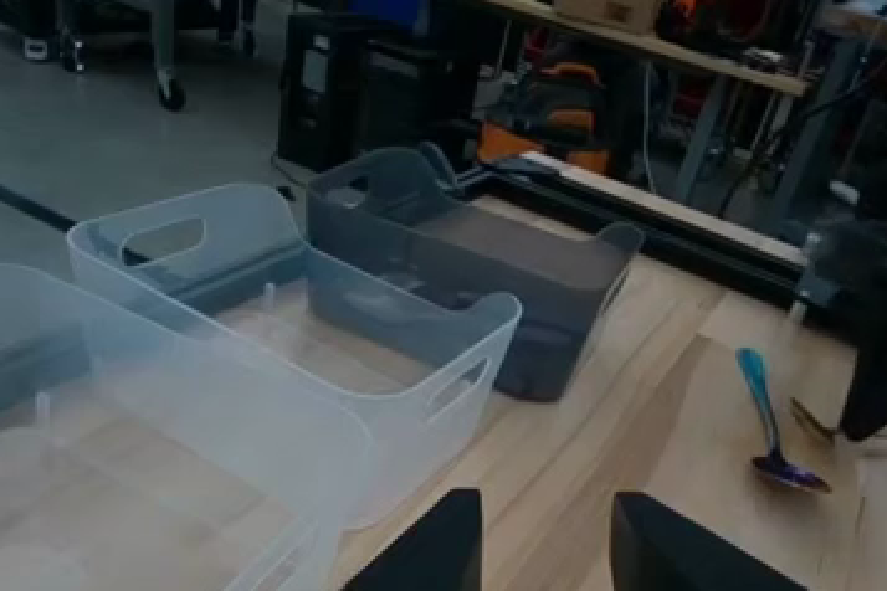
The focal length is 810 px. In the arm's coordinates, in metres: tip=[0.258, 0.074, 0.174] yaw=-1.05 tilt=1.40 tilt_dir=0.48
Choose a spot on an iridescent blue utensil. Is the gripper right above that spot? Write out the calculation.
Iridescent blue utensil: pixel (771, 465)
Spot straight below the gripper: below the picture
Offset right in the picture ~ 0.198 m
Offset up in the picture ~ 0.297 m
Picture right, in the arm's axes = (cos(yaw), sin(yaw)) = (cos(-1.05), sin(-1.05)) = (0.498, -0.867)
Picture up, in the arm's axes = (-sin(yaw), cos(yaw)) = (0.867, 0.498)
Move = offset right * picture right + offset up * picture up = 0.198 * (0.498, -0.867) + 0.297 * (0.867, 0.498) = (0.356, -0.024) m
Target = tip + move = (0.258, 0.074) + (0.356, -0.024) = (0.614, 0.050) m
Length of the move = sqrt(0.356**2 + (-0.024)**2) = 0.357 m
Lined up (within 0.02 m)? 0.357 >= 0.02, so no
